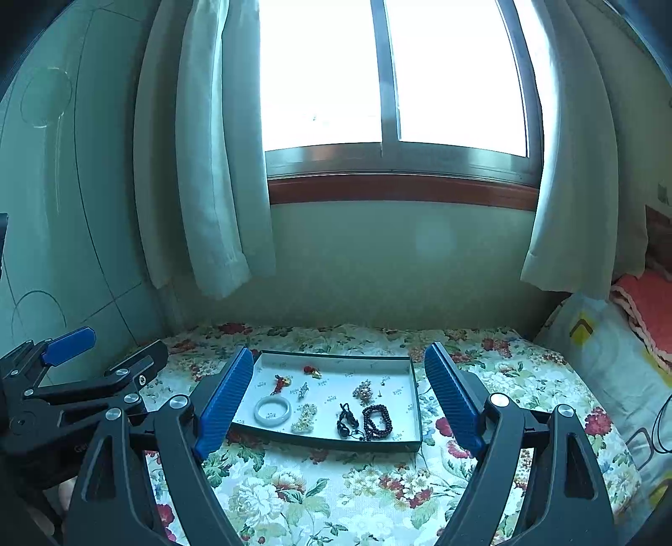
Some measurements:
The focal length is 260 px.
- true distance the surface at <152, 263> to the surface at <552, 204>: 1065 millimetres.
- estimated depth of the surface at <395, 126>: 649 millimetres.
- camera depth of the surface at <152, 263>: 614 millimetres.
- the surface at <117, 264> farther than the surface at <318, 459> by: 263 millimetres.
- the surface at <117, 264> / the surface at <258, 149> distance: 568 millimetres.
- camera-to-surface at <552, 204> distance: 418 millimetres.
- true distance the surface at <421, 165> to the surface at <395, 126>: 140 millimetres.
